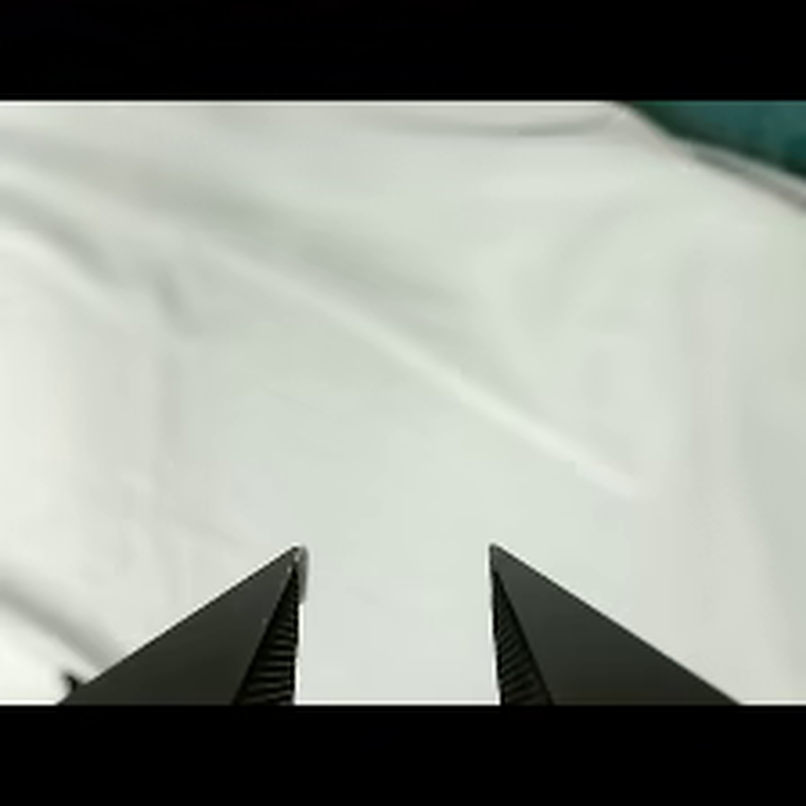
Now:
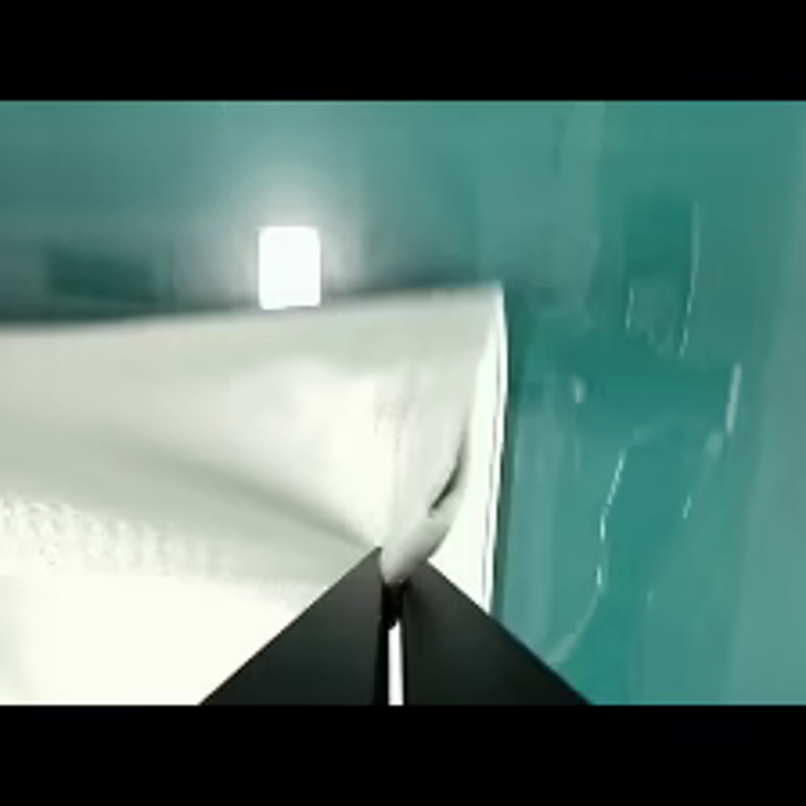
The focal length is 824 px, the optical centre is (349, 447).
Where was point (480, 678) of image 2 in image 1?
on the gripper
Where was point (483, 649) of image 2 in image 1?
on the gripper
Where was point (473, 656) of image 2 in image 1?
on the gripper
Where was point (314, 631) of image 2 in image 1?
on the gripper
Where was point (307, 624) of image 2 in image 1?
on the gripper
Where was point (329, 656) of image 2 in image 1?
on the gripper
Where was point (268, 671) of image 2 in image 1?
on the gripper
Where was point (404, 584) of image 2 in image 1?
on the gripper
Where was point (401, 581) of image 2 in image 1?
on the gripper
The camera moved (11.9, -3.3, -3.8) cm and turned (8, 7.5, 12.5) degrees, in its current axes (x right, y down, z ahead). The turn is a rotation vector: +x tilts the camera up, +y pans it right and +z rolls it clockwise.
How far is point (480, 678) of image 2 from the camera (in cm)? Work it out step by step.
Match in image 1: it moves with the camera, so can't triangulate
Depth by eye ≈ 11.2 cm
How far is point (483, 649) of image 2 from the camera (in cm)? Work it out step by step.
Match in image 1: it moves with the camera, so can't triangulate
Depth by eye ≈ 12.1 cm
